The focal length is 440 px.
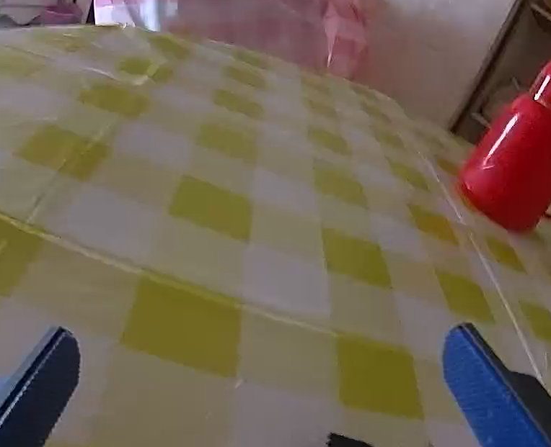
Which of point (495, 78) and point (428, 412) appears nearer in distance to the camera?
point (428, 412)

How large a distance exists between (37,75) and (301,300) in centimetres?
31.6

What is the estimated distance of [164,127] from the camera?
0.38 meters

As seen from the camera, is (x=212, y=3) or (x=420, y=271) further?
(x=212, y=3)

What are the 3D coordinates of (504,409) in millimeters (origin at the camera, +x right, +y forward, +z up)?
(48, 79, -40)

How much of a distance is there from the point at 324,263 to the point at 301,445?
15.1 cm

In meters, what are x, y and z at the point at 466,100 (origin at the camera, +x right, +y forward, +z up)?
(0.522, 1.098, 0.330)

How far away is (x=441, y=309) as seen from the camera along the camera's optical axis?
330 millimetres

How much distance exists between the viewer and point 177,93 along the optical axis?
45.6 centimetres

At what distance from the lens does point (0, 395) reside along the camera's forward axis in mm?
74

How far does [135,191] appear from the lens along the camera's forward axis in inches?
11.39

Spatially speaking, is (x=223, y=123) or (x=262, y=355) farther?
(x=223, y=123)

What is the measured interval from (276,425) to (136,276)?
10.6cm

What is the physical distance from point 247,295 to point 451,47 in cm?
109.9

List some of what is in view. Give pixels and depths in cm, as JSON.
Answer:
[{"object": "bench", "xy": [192, 237], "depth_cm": 27.7}]

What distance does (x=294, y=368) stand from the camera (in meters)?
0.23

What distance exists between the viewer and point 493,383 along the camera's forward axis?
0.09m

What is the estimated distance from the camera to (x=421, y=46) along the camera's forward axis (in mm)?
1140
